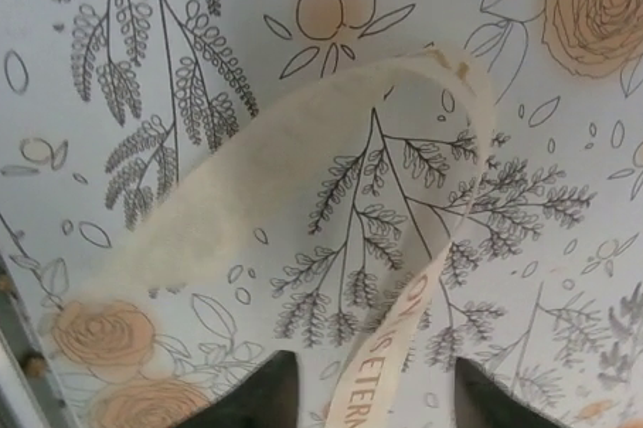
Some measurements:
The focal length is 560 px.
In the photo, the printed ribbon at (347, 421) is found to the left of the gripper.
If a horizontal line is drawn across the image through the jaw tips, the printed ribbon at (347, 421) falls below it.
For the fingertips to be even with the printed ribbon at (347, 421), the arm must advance 2 centimetres.
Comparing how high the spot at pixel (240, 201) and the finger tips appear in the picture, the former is higher.
